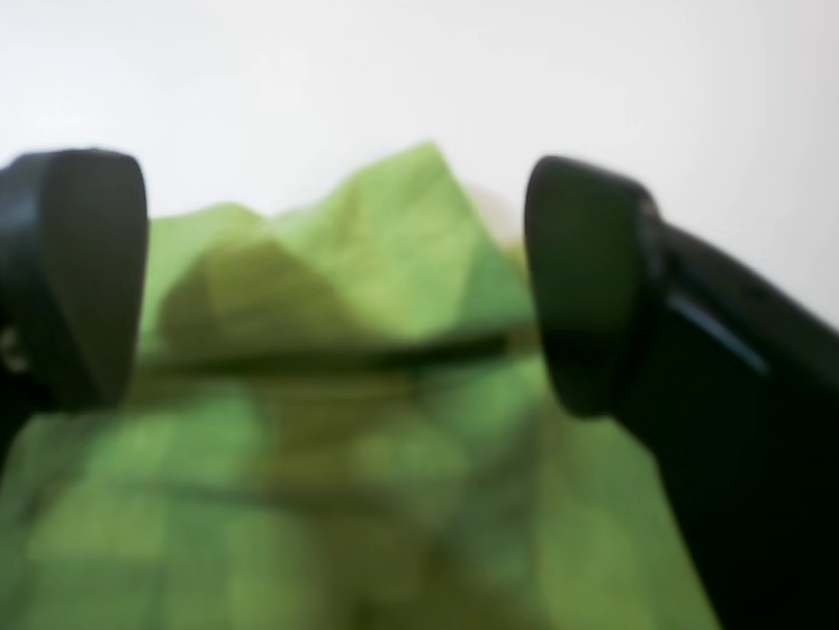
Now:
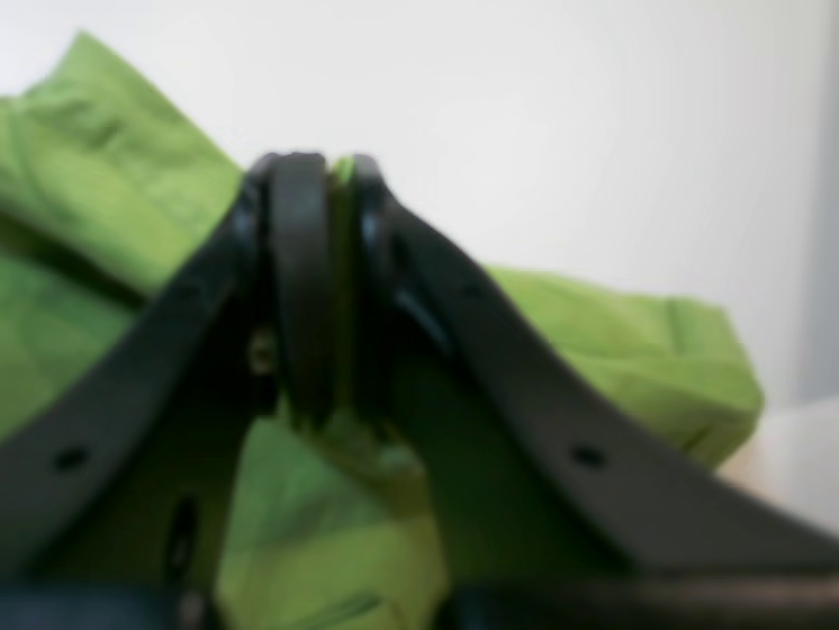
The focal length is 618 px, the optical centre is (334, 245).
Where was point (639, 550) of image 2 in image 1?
on the gripper
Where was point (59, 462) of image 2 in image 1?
on the gripper
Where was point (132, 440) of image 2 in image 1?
on the gripper
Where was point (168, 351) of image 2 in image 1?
on the gripper
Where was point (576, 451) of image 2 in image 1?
on the gripper
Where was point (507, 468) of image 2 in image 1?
on the gripper
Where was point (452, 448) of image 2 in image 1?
on the gripper
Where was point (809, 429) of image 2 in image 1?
out of view
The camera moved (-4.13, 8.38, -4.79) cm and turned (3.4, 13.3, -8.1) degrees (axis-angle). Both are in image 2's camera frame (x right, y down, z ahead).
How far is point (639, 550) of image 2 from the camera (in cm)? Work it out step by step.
Match in image 1: it moves with the camera, so can't triangulate
Depth by eye ≈ 4.5 cm
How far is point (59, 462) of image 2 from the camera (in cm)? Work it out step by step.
Match in image 1: it moves with the camera, so can't triangulate
Depth by eye ≈ 5.6 cm
